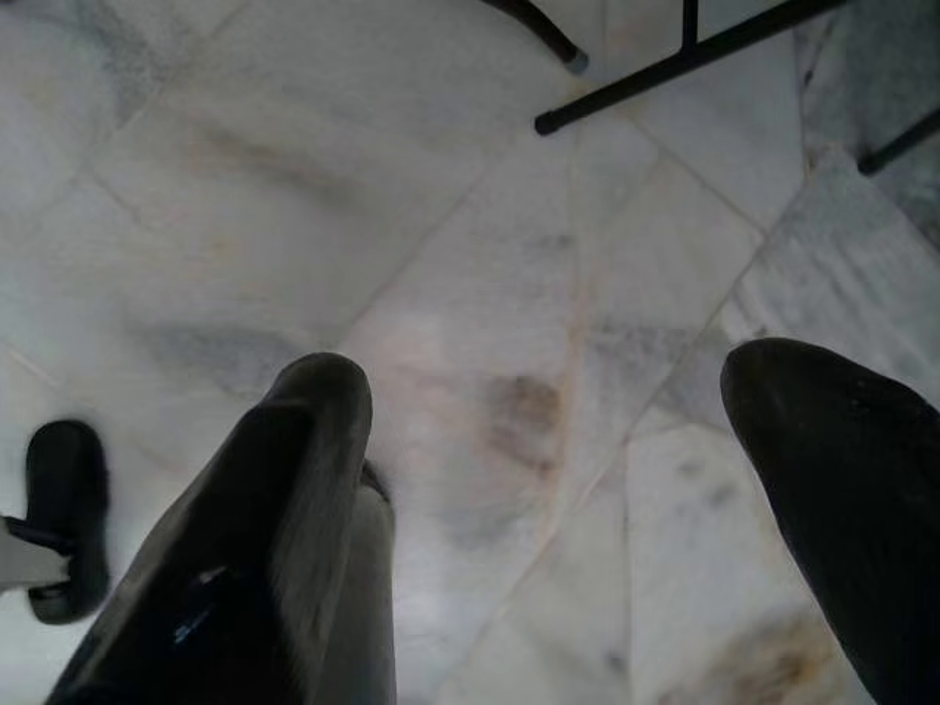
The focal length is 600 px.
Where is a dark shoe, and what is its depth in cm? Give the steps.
Pixel: (68, 514)
Edges: (66, 420), (66, 623)
Apparent size = 623 - 420 = 203 px
Actual size ~ 19.1 cm
Distance = focal length * actual size / apparent size = 600 * 19.1 / 203 = 56.5 cm
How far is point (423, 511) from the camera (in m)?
0.648
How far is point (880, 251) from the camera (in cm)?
75.9
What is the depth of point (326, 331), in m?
0.641
